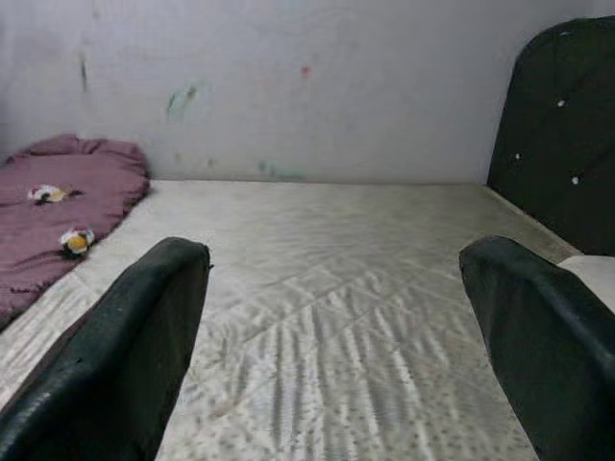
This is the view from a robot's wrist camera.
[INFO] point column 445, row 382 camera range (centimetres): 59.7
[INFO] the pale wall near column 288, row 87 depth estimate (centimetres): 129.1
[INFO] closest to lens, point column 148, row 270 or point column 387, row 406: point column 148, row 270
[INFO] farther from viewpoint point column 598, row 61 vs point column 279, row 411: point column 598, row 61
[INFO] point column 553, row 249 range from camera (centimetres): 100.9
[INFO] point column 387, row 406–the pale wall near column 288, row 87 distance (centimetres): 104.4
